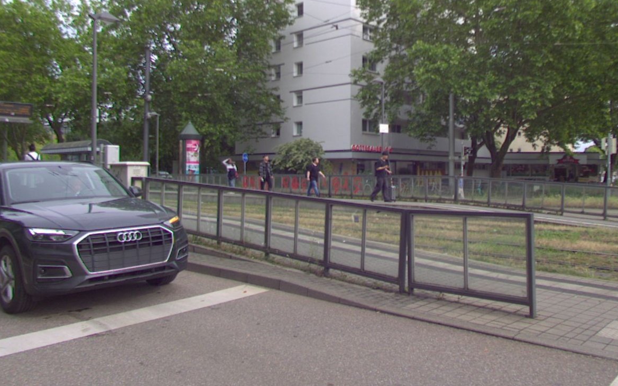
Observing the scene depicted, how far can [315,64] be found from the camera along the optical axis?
47.9 meters

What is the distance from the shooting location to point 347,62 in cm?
4519

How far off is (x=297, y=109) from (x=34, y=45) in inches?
1000

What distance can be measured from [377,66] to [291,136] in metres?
13.3

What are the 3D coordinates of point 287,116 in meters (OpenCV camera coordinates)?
(-1.98, -7.21, 50.82)

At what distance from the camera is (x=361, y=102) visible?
39.5 metres

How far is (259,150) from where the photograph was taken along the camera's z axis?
54.1m

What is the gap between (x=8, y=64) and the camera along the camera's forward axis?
1852 inches

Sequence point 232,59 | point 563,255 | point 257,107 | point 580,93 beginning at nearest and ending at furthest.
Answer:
point 563,255 < point 580,93 < point 232,59 < point 257,107

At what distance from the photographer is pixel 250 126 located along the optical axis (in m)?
46.4

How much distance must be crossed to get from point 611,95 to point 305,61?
26.2m

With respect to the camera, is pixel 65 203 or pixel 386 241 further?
pixel 386 241

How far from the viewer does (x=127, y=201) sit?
24.5ft

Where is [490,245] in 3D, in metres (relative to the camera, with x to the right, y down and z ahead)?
(3.78, 1.05, 10.76)

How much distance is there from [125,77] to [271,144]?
14.9 meters

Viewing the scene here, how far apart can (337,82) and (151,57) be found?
19.5 metres

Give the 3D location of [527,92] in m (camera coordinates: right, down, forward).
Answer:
(12.93, -5.74, 29.87)

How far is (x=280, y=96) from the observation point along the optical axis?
169 ft

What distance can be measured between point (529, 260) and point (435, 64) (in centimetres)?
2444

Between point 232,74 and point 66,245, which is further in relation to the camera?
point 232,74

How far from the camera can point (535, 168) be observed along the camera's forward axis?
60.6 m

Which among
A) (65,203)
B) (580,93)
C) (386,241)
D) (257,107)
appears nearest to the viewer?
(65,203)
